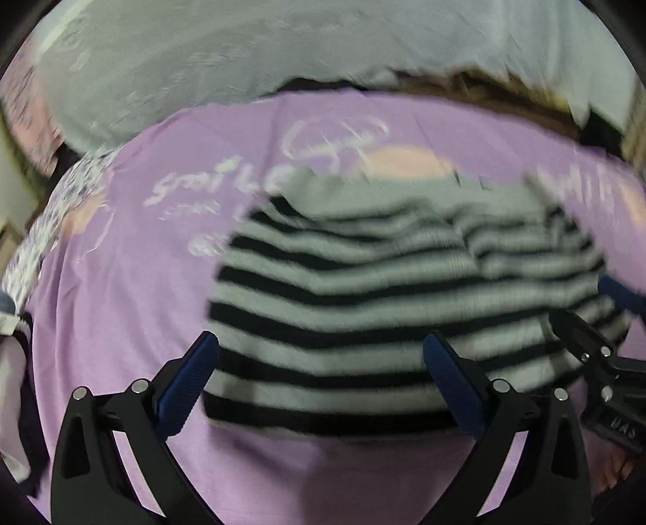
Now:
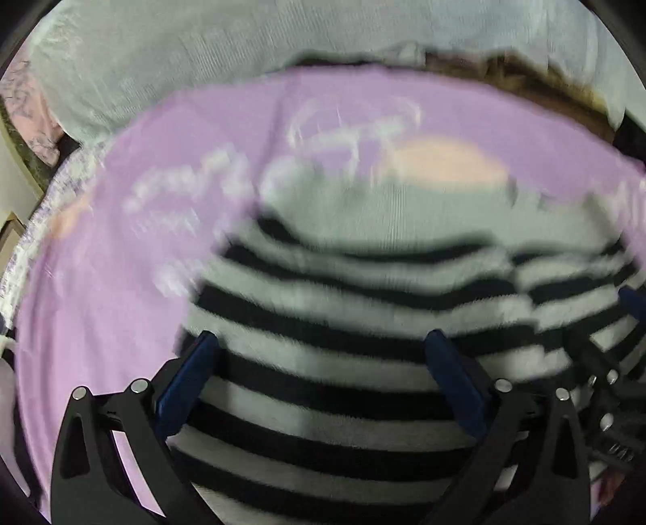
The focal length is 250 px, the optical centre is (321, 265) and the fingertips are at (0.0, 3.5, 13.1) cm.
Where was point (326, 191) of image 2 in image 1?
[317, 183]
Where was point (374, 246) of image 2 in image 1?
[357, 222]
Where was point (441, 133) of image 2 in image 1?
[405, 140]
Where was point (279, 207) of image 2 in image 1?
[285, 193]
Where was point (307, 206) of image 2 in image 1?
[304, 193]
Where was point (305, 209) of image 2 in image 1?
[303, 195]
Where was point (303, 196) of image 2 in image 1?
[300, 186]
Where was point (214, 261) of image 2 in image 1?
[237, 234]
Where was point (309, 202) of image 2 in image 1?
[305, 190]
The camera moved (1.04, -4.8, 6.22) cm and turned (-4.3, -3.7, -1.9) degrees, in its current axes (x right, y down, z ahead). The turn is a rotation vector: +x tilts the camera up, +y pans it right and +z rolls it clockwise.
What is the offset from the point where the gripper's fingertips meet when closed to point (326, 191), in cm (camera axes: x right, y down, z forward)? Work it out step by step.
Same point in image 1: (317, 183)
Lens distortion: too large to triangulate
Depth by eye ≈ 16.7 cm
Right of the camera ≈ 0.4 cm
Down from the camera ≈ -5.1 cm
Offset = (right, down, depth) − fingertips = (0.4, -5.1, 16.7) − (0.0, 3.5, 13.1) = (0.4, -8.6, 3.6) cm
Between the fingers? no
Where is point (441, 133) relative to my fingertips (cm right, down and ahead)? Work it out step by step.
Same point in image 1: (405, 140)
Lens distortion: too large to triangulate
Depth by eye ≈ 23.5 cm
Right of the camera ≈ 13.9 cm
Down from the camera ≈ -15.3 cm
Offset = (right, down, depth) − fingertips = (13.9, -15.3, 23.5) − (0.0, 3.5, 13.1) = (13.9, -18.8, 10.4) cm
Between the fingers? no
